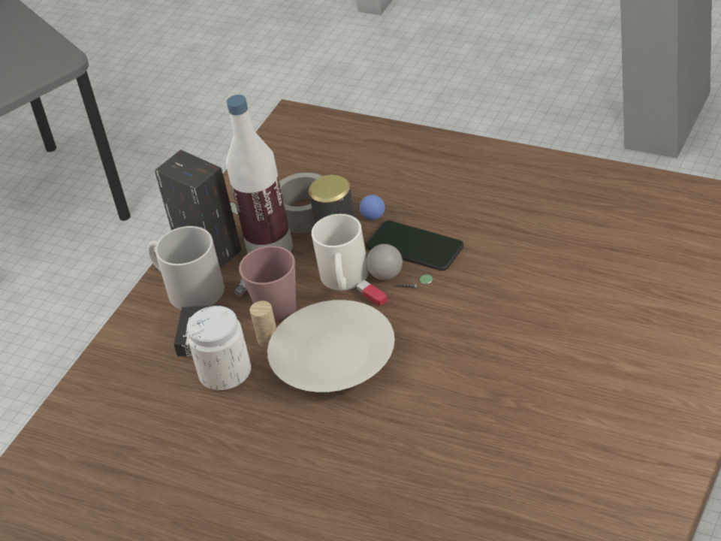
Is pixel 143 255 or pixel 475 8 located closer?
pixel 143 255

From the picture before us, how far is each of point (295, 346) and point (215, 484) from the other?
276 millimetres

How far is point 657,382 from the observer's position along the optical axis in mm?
2291

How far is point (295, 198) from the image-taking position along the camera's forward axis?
2695 millimetres

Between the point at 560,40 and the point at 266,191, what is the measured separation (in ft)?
6.04

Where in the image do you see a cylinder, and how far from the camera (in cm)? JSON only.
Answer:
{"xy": [263, 321], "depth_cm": 241.5}

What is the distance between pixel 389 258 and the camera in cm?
248.8

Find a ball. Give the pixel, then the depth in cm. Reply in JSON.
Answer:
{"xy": [372, 207], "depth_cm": 260.8}

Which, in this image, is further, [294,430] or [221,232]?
[221,232]

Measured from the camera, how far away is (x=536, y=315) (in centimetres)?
242.2

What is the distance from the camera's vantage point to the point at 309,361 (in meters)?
2.41

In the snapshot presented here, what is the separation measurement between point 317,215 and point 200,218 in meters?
0.18

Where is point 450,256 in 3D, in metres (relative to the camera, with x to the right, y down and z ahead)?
(0.143, -0.022, 2.534)

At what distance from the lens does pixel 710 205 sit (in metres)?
2.55

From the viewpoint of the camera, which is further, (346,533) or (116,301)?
(116,301)

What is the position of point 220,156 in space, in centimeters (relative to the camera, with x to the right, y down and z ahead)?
(-34.9, -28.4, 397.8)

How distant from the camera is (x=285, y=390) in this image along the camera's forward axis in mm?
2378

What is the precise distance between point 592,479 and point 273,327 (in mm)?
554

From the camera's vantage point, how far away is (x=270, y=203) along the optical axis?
2517 millimetres
